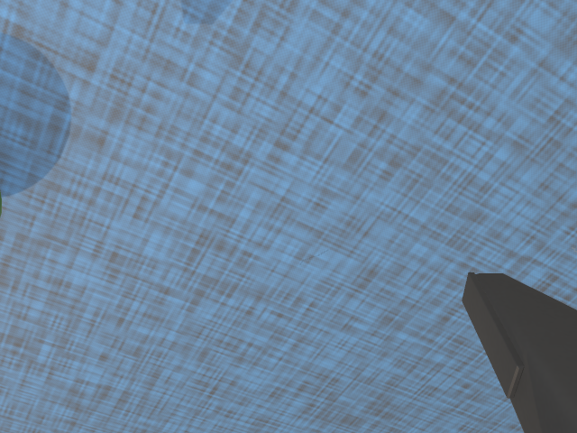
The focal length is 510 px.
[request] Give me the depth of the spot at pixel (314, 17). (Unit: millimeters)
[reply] 125 millimeters.
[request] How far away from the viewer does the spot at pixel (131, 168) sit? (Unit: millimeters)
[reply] 146 millimeters.
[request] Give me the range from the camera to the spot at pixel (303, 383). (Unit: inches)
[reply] 7.8 inches.
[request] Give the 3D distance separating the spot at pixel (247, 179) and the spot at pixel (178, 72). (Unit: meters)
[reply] 0.035 meters.
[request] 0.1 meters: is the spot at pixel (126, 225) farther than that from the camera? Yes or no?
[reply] Yes.
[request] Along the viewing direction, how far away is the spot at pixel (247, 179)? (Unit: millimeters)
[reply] 149 millimeters.
